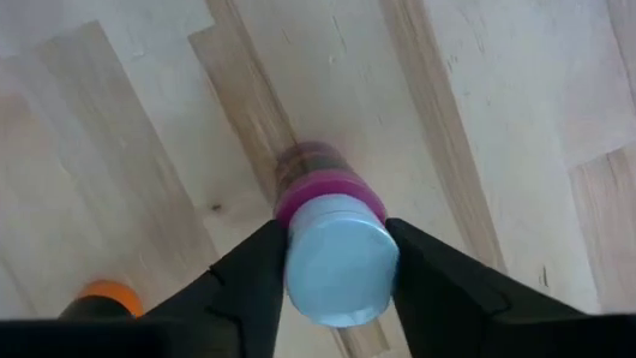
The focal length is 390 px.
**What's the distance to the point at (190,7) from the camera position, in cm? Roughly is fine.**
About 16 cm from the camera.

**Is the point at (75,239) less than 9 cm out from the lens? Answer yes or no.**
No.

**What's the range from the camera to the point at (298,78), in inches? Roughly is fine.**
I'd say 7 in.

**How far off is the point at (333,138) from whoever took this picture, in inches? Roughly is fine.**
That's 7 in.

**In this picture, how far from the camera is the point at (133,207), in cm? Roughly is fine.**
The camera is 18 cm from the point at (133,207).

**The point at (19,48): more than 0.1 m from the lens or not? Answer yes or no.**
Yes.

